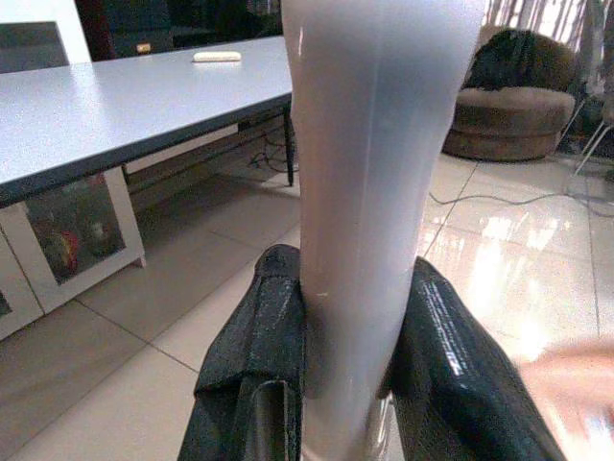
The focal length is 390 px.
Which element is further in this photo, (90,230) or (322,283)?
(90,230)

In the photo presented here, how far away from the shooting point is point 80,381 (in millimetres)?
929

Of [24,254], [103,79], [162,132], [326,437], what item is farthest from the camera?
[24,254]

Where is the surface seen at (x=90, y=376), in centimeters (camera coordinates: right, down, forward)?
(-52.6, 34.6, 93.9)

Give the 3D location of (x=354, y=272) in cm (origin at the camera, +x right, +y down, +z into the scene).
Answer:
(0.7, 0.6, 6.2)

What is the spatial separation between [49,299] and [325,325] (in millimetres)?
1294

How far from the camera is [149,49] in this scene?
1.193 meters

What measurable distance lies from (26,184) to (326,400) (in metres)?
0.405

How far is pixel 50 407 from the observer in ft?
2.883

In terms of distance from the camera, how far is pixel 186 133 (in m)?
0.509

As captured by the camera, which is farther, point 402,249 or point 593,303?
point 593,303

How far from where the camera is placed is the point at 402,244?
0.062 m

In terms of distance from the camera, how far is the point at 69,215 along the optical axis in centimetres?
112.1

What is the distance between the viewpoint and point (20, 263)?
1.048 meters

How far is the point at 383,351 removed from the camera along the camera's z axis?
0.072 m

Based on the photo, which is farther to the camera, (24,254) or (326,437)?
(24,254)

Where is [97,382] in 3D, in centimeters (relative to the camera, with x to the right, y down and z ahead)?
(-49.9, 35.5, 92.0)

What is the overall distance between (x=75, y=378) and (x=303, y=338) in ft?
3.563

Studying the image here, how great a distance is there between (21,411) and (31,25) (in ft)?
2.932

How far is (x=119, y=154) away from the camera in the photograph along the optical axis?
0.447 m

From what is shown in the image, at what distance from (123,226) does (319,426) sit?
1.310 meters

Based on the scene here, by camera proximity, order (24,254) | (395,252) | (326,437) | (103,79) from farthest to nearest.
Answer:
1. (24,254)
2. (103,79)
3. (326,437)
4. (395,252)
